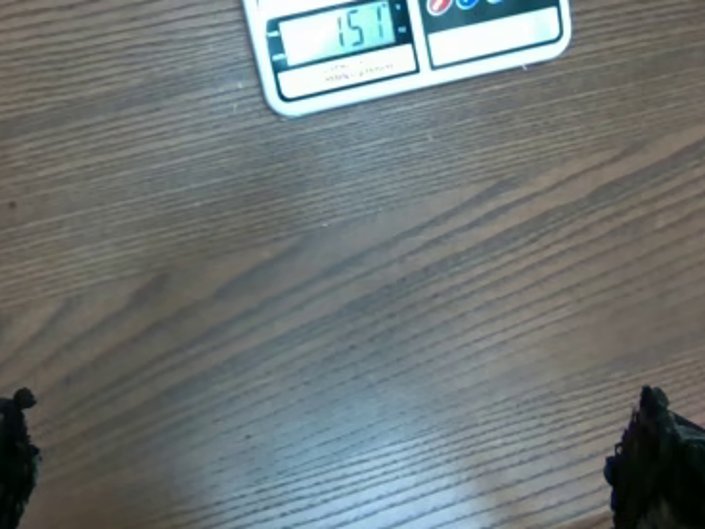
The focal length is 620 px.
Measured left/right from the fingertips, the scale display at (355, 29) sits 0.3 inches right.
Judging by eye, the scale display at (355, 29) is 11.5 inches from the camera.
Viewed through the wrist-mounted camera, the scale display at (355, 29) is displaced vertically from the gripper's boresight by 0.9 inches up.
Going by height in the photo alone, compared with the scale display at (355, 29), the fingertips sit lower.
